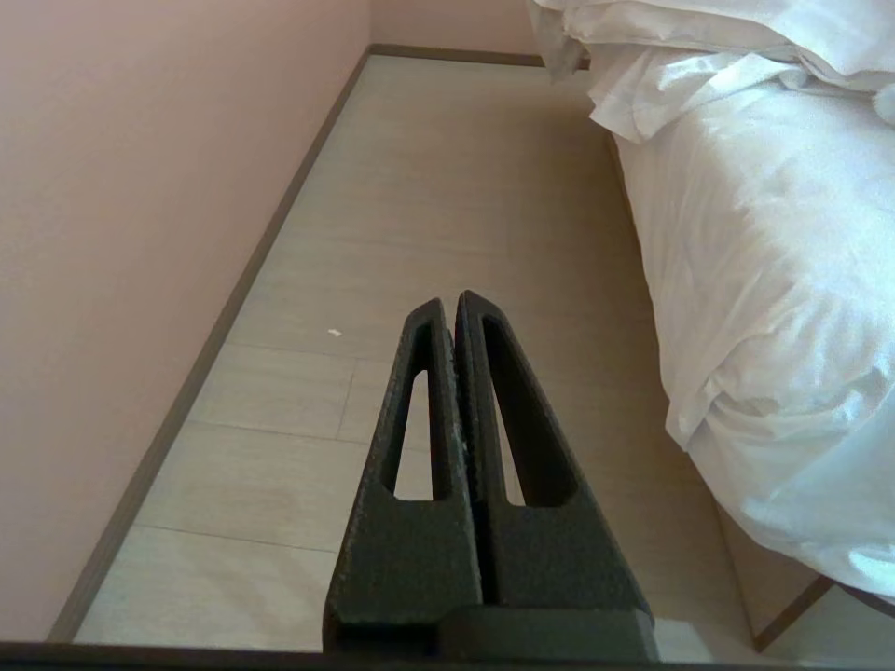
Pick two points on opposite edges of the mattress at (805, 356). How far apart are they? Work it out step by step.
Real size: about 47.6 cm
Edge pixels: (805, 93), (805, 563)
Size in pixels = 563 - 93 = 470 px
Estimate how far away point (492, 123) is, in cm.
178.5
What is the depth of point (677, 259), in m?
0.67
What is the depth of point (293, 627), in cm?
77.3
